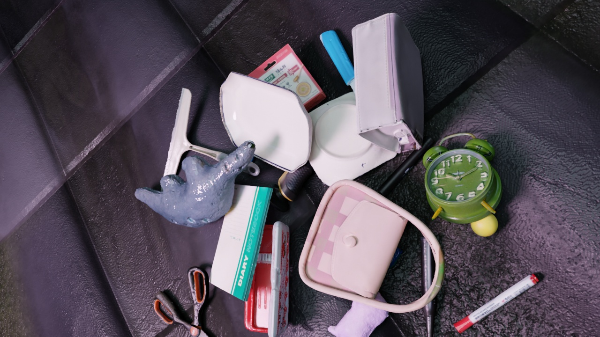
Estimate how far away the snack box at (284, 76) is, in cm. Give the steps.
Opposite edges: (268, 58), (309, 110)
Physical size ≈ 13.5 cm
Apparent size = √((309 − 268)² + (110 − 58)²) = 66 px
Focal length ≈ 430 px
Depth = focal length × physical size ÷ apparent size = 430 × 13.5 ÷ 66 = 88.0 cm
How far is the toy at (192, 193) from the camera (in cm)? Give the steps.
Opposite edges: (152, 209), (254, 143)
Physical size ≈ 24.7 cm
Apparent size = √((254 − 152)² + (209 − 143)²) = 121 px
Depth = focal length × physical size ÷ apparent size = 430 × 24.7 ÷ 121 = 87.8 cm
